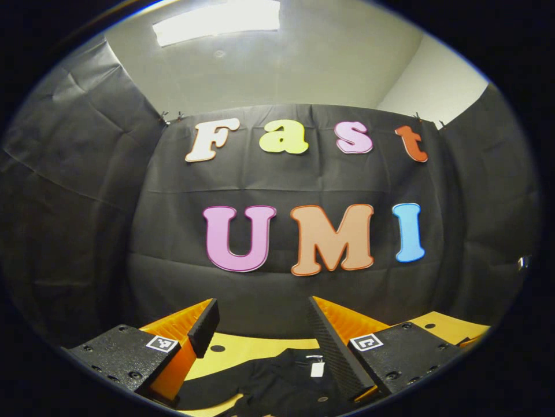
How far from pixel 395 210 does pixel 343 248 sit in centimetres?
30.5

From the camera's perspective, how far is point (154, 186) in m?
0.781

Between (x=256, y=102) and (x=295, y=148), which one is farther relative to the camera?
(x=256, y=102)

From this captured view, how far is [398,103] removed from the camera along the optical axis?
147.3cm

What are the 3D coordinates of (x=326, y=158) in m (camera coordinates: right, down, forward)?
(0.219, -0.248, 0.766)

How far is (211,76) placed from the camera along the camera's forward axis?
1.420m

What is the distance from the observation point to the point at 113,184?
54.0 cm

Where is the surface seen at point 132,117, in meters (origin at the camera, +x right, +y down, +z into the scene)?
(-0.688, -0.510, 0.566)

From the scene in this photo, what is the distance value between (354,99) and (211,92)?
1792mm

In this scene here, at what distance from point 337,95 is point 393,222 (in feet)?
6.660

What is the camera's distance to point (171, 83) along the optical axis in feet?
4.504

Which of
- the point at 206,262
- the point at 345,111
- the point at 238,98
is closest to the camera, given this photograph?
the point at 206,262

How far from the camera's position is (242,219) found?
0.711 m

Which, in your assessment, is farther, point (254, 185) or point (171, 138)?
point (171, 138)

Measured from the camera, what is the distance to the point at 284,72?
1464 mm

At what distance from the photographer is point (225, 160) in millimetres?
802

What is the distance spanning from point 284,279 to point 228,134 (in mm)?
814

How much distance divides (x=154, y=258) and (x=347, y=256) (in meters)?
0.815

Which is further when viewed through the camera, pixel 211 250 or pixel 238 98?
pixel 238 98

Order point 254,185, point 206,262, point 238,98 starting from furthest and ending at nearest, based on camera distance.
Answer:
point 238,98 → point 254,185 → point 206,262

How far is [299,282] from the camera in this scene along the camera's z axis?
62.0cm

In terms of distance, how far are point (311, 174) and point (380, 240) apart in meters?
0.417

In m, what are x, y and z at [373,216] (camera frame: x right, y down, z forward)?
(0.394, 0.035, 0.675)
